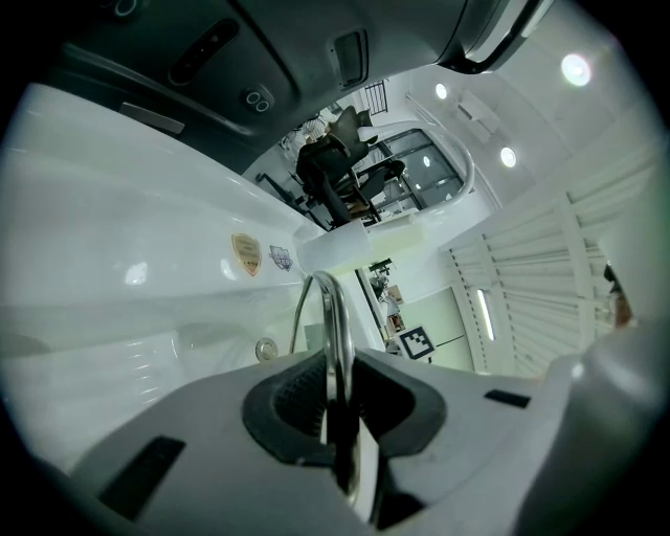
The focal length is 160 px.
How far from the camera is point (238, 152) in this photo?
24.7cm

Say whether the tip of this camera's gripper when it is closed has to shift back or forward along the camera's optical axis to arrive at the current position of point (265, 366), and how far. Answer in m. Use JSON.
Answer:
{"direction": "back", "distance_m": 0.036}

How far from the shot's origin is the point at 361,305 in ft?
1.483

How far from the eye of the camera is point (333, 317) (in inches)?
4.00

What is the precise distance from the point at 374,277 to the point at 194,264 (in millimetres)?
1249

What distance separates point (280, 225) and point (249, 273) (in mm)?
90

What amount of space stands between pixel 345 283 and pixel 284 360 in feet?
1.173

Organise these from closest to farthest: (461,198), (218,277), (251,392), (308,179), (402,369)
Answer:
(251,392), (402,369), (218,277), (461,198), (308,179)

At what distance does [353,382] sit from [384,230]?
0.211m

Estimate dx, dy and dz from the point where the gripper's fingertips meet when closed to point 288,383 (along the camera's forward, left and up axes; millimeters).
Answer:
(-49, 31, -1)

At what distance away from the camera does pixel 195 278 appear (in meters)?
0.095

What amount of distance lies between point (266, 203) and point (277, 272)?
3.47 inches

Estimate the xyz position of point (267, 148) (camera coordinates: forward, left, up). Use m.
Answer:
(0.300, 0.167, 0.279)

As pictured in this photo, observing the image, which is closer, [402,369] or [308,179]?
[402,369]

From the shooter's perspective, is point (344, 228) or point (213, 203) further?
point (344, 228)

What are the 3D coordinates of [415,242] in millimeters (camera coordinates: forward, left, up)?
(282, -146, 47)

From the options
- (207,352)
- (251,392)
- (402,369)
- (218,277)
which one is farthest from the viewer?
(207,352)

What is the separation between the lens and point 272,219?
7.68 inches

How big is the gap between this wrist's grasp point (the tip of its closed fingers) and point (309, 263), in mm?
151

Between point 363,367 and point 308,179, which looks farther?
point 308,179

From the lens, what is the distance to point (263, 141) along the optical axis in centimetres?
26.5

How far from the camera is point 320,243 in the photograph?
232 millimetres

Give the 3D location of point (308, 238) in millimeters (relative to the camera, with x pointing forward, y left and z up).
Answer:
(268, 52, 50)

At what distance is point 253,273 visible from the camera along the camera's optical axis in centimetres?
15.6

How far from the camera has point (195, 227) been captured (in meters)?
0.101

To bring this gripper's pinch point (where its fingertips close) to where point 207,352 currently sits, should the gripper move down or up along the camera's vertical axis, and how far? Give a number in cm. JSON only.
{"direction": "down", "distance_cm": 6.8}
